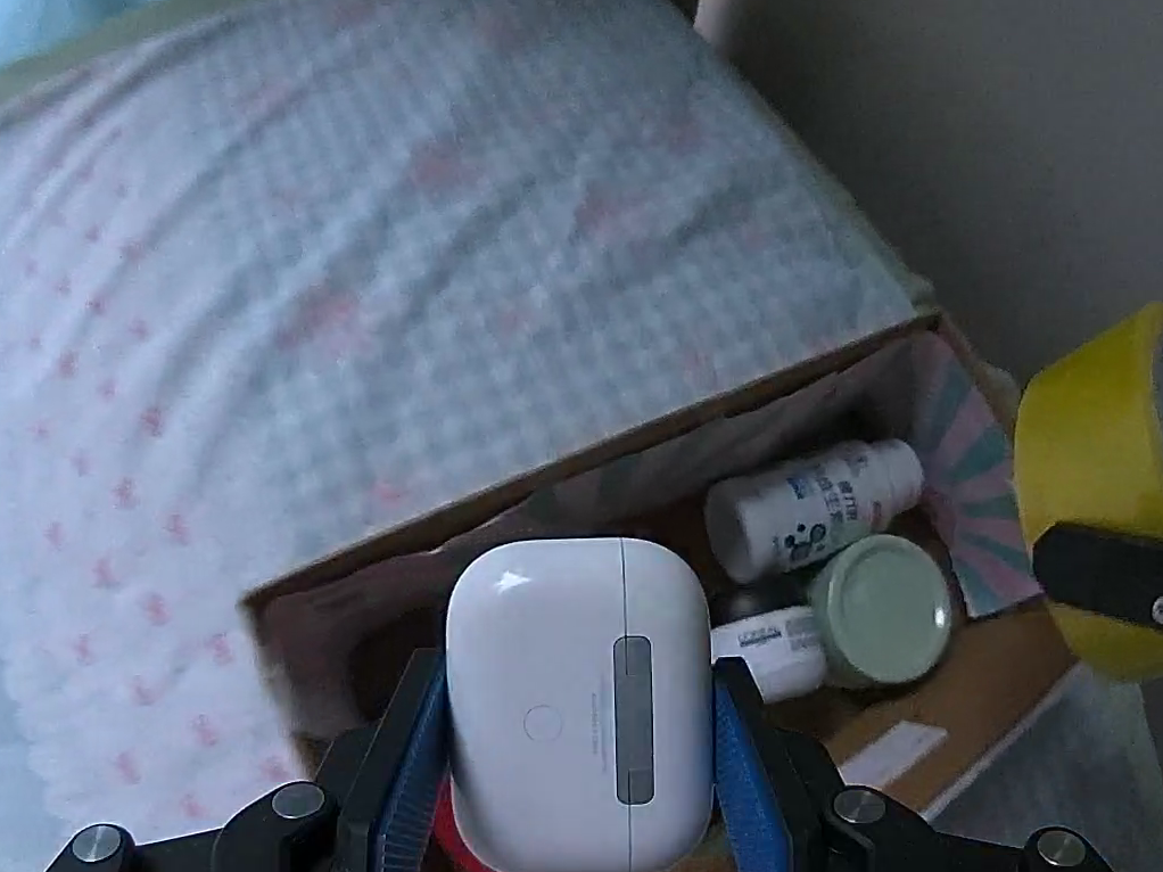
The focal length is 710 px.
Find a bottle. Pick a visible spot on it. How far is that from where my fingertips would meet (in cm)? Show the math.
Where the fingertips would meet: at (583, 683), depth ≈ 13.1 cm
Bottle: at (774, 520), depth ≈ 28.7 cm
Forward = object depth − fingertip depth = 28.7 − 13.1 = 15.6 cm
Right of the fingertips ≈ 7.9 cm
Down from the fingertips ≈ -2.6 cm
Distance = √(forward² + right² + down²) = √(15.6² + 7.9² + (-2.6)²) = 17.7 cm
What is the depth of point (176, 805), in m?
0.255
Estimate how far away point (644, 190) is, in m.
0.395
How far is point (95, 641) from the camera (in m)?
0.269
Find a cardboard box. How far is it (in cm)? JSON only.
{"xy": [338, 627], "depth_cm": 25.4}
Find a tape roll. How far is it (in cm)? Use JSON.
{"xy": [1135, 433], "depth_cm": 11.1}
